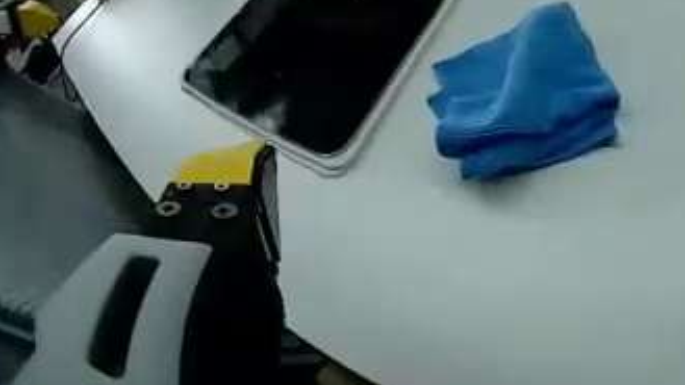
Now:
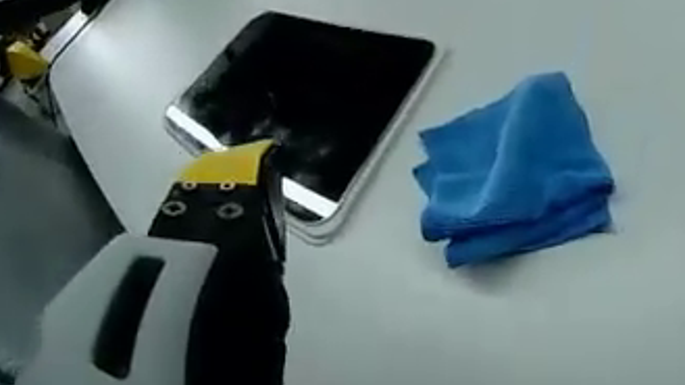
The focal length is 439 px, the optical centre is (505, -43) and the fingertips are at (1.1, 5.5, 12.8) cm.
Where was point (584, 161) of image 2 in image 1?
[590, 78]
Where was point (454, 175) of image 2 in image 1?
[467, 98]
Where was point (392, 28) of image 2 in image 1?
out of view
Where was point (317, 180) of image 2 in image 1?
[332, 117]
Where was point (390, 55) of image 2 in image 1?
[402, 1]
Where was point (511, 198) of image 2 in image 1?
[522, 107]
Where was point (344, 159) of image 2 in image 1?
[358, 96]
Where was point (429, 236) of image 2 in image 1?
[444, 149]
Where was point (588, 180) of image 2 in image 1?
[594, 95]
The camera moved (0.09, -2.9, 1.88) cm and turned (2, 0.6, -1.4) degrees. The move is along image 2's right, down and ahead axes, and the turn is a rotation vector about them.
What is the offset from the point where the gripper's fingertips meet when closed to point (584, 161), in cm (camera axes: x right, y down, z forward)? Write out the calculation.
In image 1: (590, 78)
Lens distortion: too large to triangulate
Estimated depth ≈ 19.8 cm
Right of the camera ≈ 3.9 cm
Down from the camera ≈ 10.1 cm
Offset = (right, down, depth) - fingertips = (3.9, 10.1, 19.8) - (1.1, 5.5, 12.8) = (2.8, 4.6, 7.0) cm
Would closing now pinch that exact spot? no
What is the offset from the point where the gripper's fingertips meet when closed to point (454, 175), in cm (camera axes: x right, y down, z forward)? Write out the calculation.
In image 1: (467, 98)
Lens distortion: too large to triangulate
Estimated depth ≈ 20.7 cm
Right of the camera ≈ -2.6 cm
Down from the camera ≈ 11.4 cm
Offset = (right, down, depth) - fingertips = (-2.6, 11.4, 20.7) - (1.1, 5.5, 12.8) = (-3.7, 5.9, 7.9) cm
Would closing now pinch that exact spot? no
